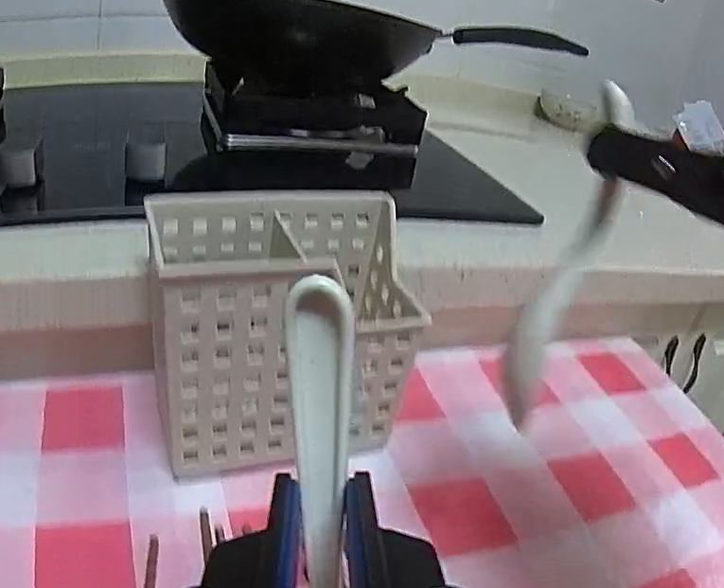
(1) Straight-line distance, the point at (79, 151) to the point at (254, 373) (centimeters)?
Solution: 31.9 cm
(2) How far does the point at (254, 373) lie from the point of view of this shot (centimeters)?
Solution: 29.9 cm
(3) In this picture, how far from the camera is the point at (174, 44) (centimeters)?
Solution: 80.5 cm
(4) Which is further into the scene, the point at (79, 151) or the point at (366, 202)?
Solution: the point at (79, 151)
(5) between the point at (131, 146) and the point at (237, 311) which is further from camera
Solution: the point at (131, 146)
(6) How far is it from the point at (366, 202) over to the point at (237, 311) (centimeters)?
Solution: 12.5 cm
(7) Judge whether the point at (257, 204) lies more than 20 cm away from the camera.
Solution: yes
